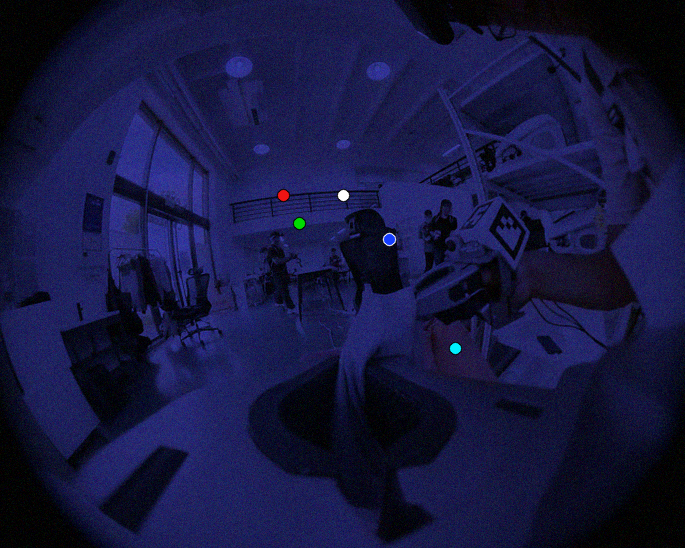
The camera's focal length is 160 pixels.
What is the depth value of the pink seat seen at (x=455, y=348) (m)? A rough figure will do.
0.5 m

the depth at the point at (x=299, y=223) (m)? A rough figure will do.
5.4 m

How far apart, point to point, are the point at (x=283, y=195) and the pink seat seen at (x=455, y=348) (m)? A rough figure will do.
6.1 m

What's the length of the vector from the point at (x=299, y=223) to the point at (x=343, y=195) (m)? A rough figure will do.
1.9 m

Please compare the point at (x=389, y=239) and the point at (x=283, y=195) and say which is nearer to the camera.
The point at (x=389, y=239)

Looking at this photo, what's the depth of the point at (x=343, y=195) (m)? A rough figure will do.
5.6 m

